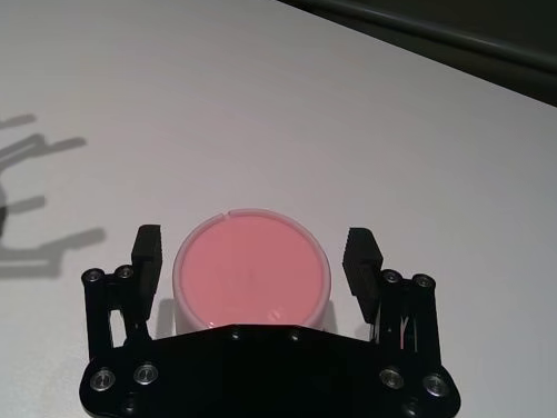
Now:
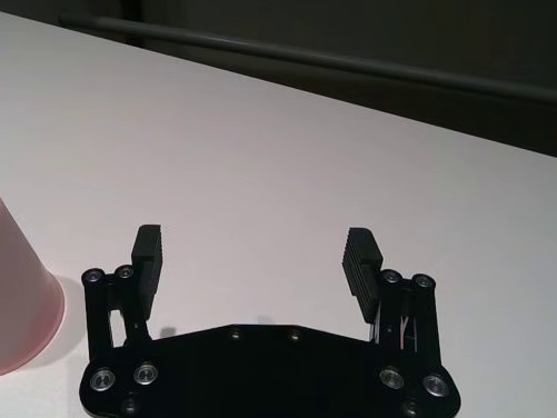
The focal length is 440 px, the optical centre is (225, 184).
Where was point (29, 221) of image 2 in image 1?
hidden
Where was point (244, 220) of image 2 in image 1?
[526, 285]
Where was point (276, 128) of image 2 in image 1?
[553, 163]
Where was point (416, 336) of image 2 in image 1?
on the gripper
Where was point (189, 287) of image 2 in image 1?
[466, 364]
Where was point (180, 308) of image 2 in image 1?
hidden
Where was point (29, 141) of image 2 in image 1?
[256, 133]
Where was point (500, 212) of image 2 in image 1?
out of view
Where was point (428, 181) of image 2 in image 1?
out of view
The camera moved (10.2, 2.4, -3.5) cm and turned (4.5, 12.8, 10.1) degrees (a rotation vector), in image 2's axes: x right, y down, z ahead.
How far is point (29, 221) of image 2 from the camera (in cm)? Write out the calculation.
In image 1: hidden, so can't triangulate
Depth ≈ 28.6 cm
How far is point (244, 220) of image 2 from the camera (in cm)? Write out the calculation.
In image 1: (526, 285)
Lens distortion: small
With the camera's turn undone = (526, 285) rotated by (-4.5, -12.8, -10.1) degrees = (417, 267)
Shift in x = 417 - 244 = 173 px
Pixels from centre = 417 - 225 = 192 px
Depth = (focal length × move right - pixels from centre × move ahead) / shift = (440 × 10.2 - 192 × (-3.5)) / 173 = (4488 - (-672)) / 173 = 5160 / 173 = 29.8 cm
